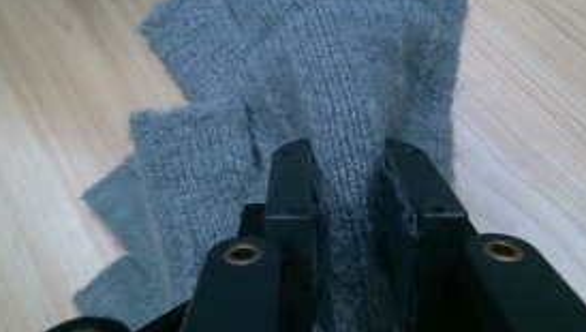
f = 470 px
In terms of distance to the camera, which is greater: point [114, 88] or point [108, 273]? Answer in JSON. -> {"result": "point [114, 88]"}
Is point [28, 155] more in the foreground than point [473, 253]? Answer in JSON. -> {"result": false}
Point [484, 112] is less than 120 mm from camera, true? Answer in JSON. -> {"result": false}
Give the depth of point [405, 258] relative to the camera. Give it in mm. Answer in JSON. -> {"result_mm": 76}
Distance from point [405, 258] to point [20, 58] (mm)? Answer in JSON. -> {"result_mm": 259}
